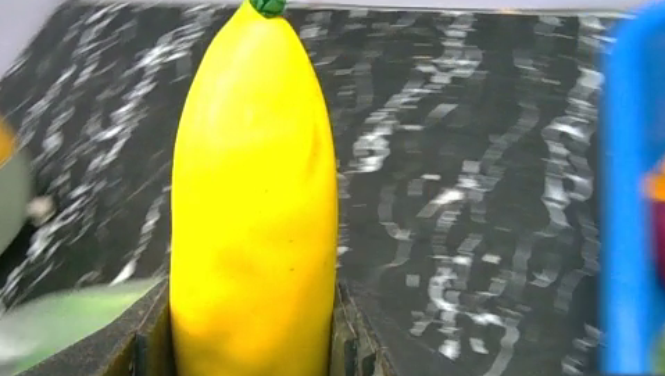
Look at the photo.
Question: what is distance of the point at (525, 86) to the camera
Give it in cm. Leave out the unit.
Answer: 53.2

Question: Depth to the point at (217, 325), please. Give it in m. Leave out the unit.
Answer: 0.113

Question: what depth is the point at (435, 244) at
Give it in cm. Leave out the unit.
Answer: 46.8

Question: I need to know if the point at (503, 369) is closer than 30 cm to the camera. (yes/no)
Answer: no

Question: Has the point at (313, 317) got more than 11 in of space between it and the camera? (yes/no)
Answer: no

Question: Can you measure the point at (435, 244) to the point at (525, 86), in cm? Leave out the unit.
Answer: 16.9

